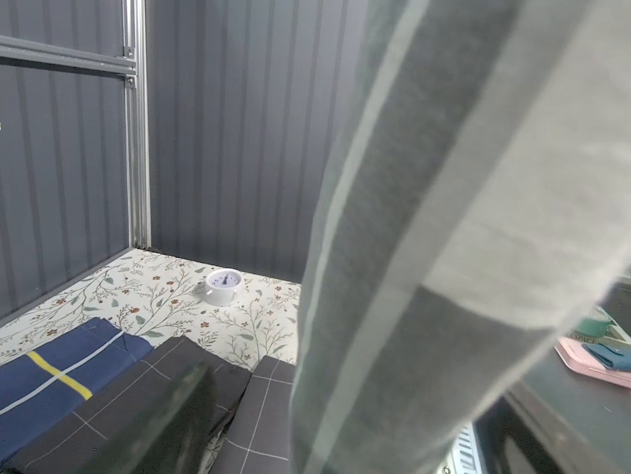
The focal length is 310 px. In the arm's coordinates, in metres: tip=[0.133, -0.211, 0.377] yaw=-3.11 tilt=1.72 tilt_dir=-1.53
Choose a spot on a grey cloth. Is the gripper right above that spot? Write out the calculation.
Grey cloth: pixel (253, 452)
Spot straight below the gripper: (338, 374)
Offset right in the picture ≈ -0.085 m
Offset up in the picture ≈ 0.220 m (measured parallel to the ground, though from here the point appears below the landing spot)
Picture right, in the arm's axes = (cos(yaw), sin(yaw)) = (cos(-3.11), sin(-3.11)) = (-1.000, -0.032)
Picture up, in the arm's axes = (-sin(yaw), cos(yaw)) = (0.032, -1.000)
Move = offset right × picture right + offset up × picture up = -0.085 × (-1.000, -0.032) + 0.220 × (0.032, -1.000) = (0.092, -0.217) m
New position = tip + move = (0.133, -0.211) + (0.092, -0.217) = (0.225, -0.428) m
Distance to move = √(0.092² + (-0.217)²) = 0.236 m
Lined up (within 0.02 m)? 0.236 ≥ 0.02, so no
